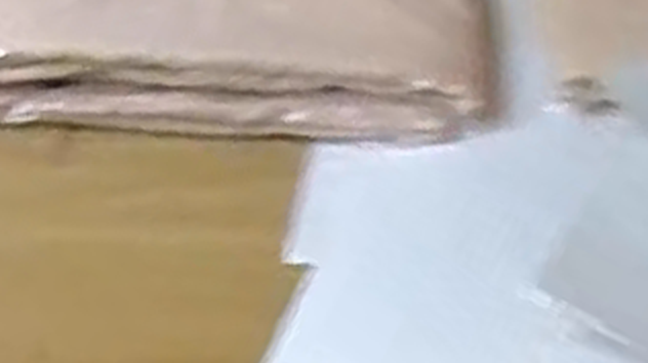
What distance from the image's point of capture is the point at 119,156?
22.49 inches

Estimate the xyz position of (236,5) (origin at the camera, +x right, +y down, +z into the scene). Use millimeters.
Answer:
(-38, -77, 566)

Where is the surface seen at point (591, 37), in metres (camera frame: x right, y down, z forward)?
(0.114, -0.062, 0.563)

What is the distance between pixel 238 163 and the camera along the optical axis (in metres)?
0.571

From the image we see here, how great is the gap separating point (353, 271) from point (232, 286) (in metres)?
0.050

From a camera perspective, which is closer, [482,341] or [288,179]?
[482,341]

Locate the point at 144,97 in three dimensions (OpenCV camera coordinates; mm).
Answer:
(-78, -37, 561)

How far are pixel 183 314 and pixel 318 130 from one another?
0.105 metres

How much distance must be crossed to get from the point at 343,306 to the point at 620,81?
150mm

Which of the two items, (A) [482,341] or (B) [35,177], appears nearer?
(A) [482,341]

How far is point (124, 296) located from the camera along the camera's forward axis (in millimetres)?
526

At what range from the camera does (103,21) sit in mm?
553

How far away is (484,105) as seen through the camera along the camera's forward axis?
56.1 centimetres

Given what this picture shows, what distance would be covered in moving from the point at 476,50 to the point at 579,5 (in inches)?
1.93

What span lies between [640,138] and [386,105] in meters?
0.105

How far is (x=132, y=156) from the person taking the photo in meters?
0.570

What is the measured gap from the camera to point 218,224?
552mm

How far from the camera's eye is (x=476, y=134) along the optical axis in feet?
1.830

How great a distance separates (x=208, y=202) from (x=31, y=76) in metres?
0.094

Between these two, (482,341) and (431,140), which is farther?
(431,140)

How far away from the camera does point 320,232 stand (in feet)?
1.783
